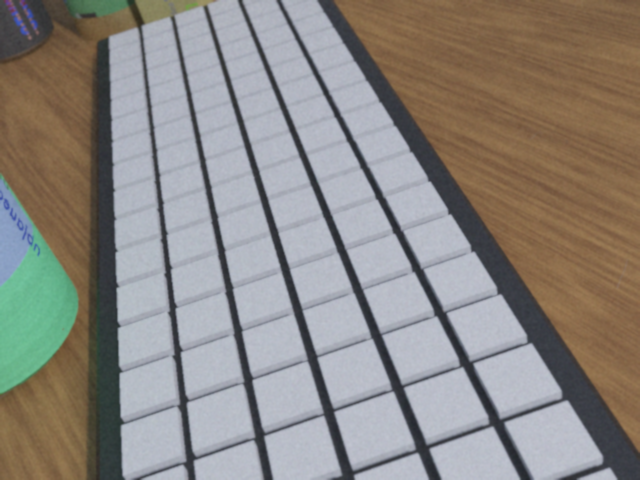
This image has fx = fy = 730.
Ranking point (x=529, y=392) and point (x=140, y=151) by distance from the camera, which comes out farther?
=> point (x=140, y=151)
Tell me how far into the scene point (x=286, y=433) sits, measured from the camera.
=> 0.186 m
Depth reading at point (x=266, y=360)?
=> 0.205 m
How far does the camera sit from the keyboard @ (x=308, y=275)?
=> 0.226 m
Estimate the distance between the camera and point (x=571, y=342).
=> 0.206 m
By what amount is point (x=274, y=32) deeper than point (x=374, y=198)?
=> 0.109 m
How far is point (x=266, y=360) located from the keyboard @ (x=308, y=275)?
=> 0.033 m
